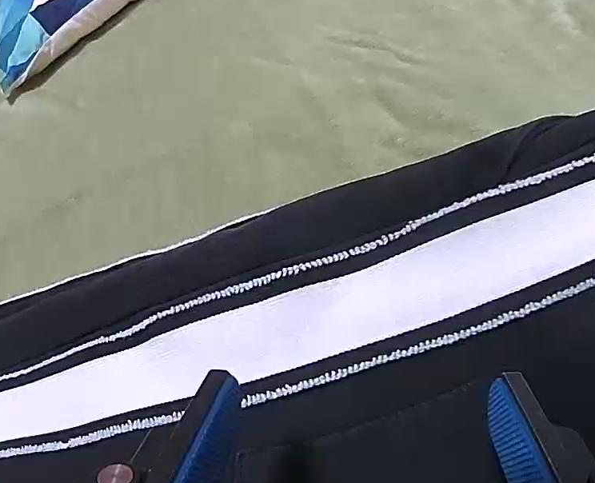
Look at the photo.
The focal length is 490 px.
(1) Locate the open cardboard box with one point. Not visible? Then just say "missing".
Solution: missing
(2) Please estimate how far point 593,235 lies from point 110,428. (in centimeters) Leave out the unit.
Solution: 19.6
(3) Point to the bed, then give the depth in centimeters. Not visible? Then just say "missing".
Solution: 434,29, 32.9 cm
